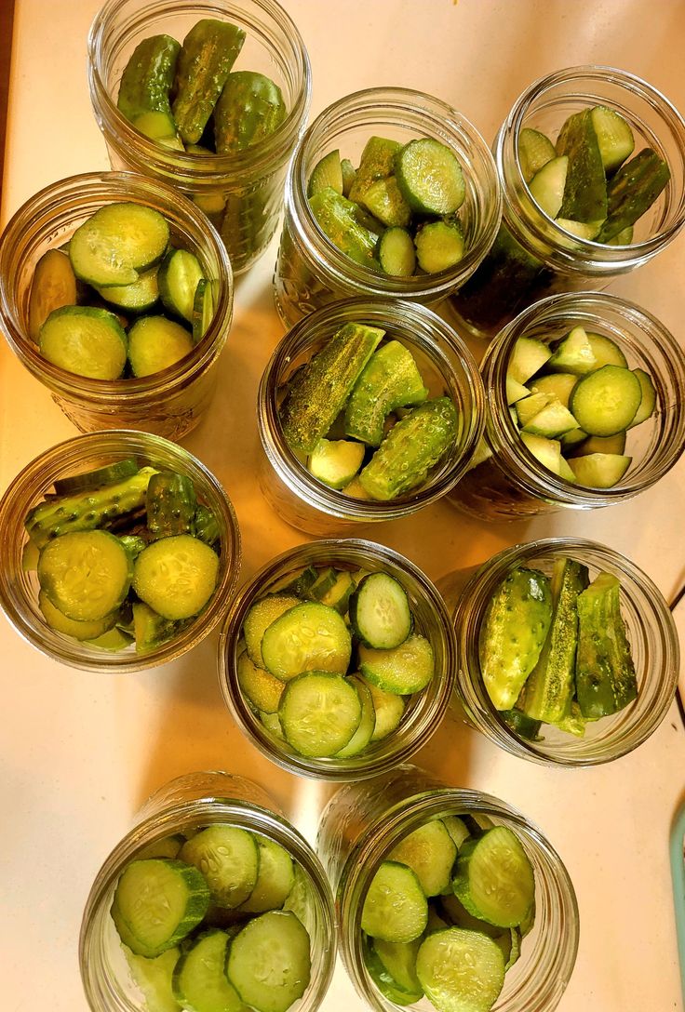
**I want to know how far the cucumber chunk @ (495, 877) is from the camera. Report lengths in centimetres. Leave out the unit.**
39

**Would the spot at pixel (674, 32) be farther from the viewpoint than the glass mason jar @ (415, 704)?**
yes

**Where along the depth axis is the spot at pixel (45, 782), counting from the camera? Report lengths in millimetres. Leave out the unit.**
426

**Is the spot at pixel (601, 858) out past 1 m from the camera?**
no

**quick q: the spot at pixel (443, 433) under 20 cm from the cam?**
no

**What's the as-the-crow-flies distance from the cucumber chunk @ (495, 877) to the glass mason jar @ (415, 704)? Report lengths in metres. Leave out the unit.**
0.07

